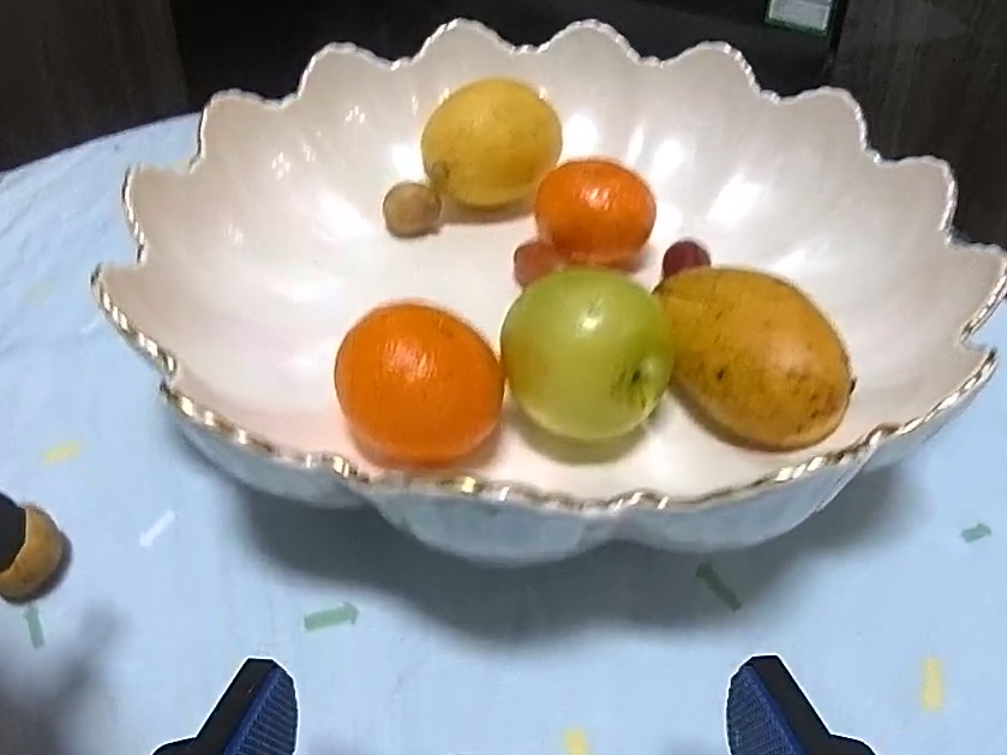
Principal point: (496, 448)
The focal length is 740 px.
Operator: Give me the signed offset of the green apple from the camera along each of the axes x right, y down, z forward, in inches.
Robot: [0.7, -1.3, 7.3]
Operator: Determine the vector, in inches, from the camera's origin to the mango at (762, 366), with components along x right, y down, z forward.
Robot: [2.7, -1.1, 7.5]
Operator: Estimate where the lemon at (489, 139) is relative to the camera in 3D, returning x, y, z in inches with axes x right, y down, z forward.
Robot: [-0.3, -5.0, 10.3]
